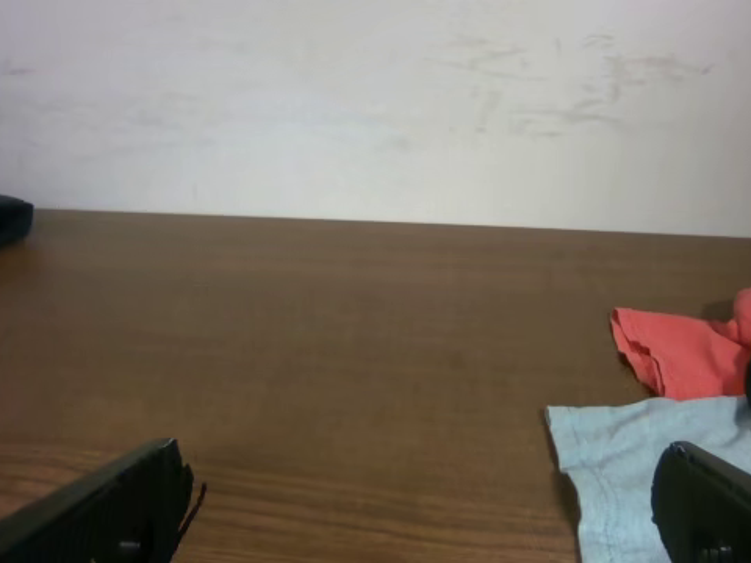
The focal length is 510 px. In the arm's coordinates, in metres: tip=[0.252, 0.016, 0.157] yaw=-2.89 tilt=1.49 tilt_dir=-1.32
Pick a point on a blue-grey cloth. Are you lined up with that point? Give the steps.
Blue-grey cloth: pixel (609, 438)
Where the gripper would land, going straight down: below the picture
Gap right in the picture ≈ 0.119 m
Gap up in the picture ≈ 0.166 m
Picture right, in the arm's axes = (cos(yaw), sin(yaw)) = (cos(-2.89), sin(-2.89)) = (-0.969, -0.249)
Picture up, in the arm's axes = (-sin(yaw), cos(yaw)) = (0.249, -0.969)
Move = gap right * picture right + gap up * picture up = 0.119 * (-0.969, -0.249) + 0.166 * (0.249, -0.969) = (-0.074, -0.190) m
Goal = tip + move = (0.252, 0.016) + (-0.074, -0.190) = (0.178, -0.174) m
Length of the move = sqrt((-0.074)^2 + (-0.190)^2) = 0.204 m
Lined up (within 0.02 m)? 0.204 >= 0.02, so no
